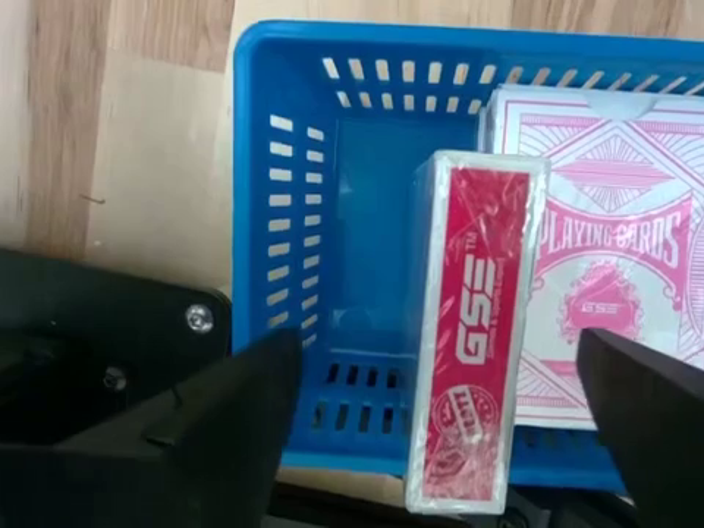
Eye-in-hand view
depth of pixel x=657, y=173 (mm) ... 118
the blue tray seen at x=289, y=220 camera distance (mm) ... 145
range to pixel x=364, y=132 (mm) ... 172
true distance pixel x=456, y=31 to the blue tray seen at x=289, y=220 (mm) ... 69
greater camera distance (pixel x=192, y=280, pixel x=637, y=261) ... pixel x=192, y=280
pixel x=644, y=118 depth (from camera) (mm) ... 117
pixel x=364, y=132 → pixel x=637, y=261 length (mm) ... 100
